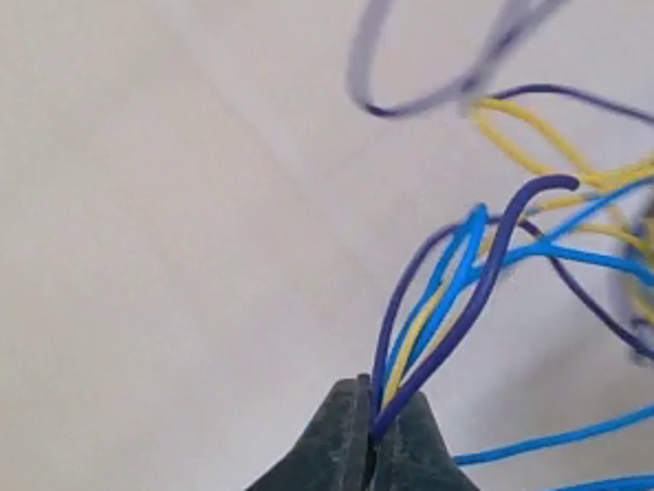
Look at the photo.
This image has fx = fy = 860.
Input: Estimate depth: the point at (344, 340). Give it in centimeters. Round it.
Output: 28 cm
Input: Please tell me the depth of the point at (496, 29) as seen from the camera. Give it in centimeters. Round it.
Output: 29 cm
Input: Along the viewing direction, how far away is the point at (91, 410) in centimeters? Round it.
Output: 29 cm
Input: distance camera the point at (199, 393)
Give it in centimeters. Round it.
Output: 28 cm
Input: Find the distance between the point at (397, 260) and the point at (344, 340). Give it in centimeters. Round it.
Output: 3 cm
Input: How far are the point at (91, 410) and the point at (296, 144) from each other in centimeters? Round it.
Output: 11 cm
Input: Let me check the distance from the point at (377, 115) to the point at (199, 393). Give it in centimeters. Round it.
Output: 11 cm
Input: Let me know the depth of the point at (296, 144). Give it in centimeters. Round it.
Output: 30 cm
